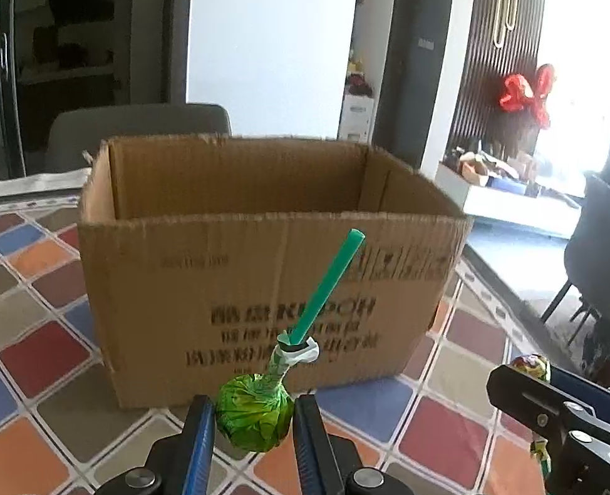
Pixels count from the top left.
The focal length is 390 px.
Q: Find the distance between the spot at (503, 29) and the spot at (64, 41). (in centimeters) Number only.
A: 348.8
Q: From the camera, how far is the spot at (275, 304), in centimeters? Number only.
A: 21.5
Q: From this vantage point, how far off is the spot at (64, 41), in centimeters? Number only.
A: 261.9
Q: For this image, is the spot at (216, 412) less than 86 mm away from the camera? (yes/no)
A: no
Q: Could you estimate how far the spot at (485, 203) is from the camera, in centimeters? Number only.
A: 230.4
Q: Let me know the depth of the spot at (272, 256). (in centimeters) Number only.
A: 19.6
